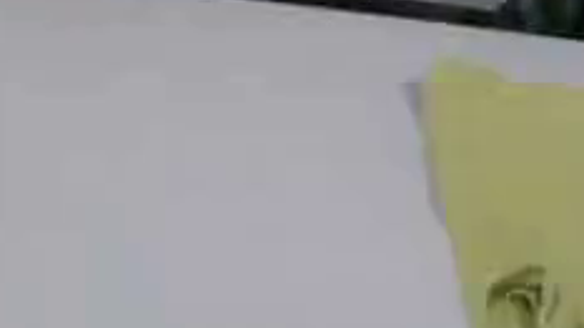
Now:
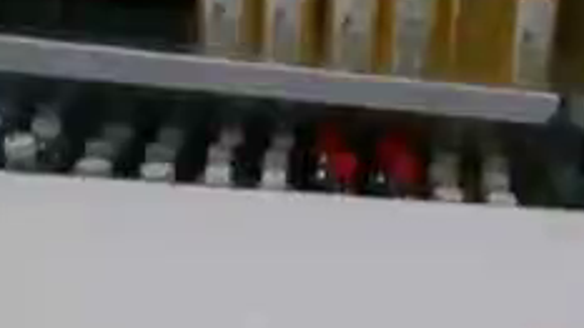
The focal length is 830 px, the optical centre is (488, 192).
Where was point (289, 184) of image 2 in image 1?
hidden
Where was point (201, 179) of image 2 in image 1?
hidden
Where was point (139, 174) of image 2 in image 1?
hidden
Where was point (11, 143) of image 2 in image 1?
out of view
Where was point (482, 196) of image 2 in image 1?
hidden
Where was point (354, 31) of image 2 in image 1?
out of view
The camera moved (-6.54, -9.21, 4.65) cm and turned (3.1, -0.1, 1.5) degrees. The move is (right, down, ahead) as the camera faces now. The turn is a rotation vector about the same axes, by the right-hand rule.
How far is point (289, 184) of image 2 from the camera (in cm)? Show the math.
Same point in image 1: hidden, so can't triangulate
Estimated depth ~ 105.1 cm
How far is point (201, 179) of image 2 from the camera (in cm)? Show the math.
Same point in image 1: hidden, so can't triangulate
Estimated depth ~ 103.1 cm
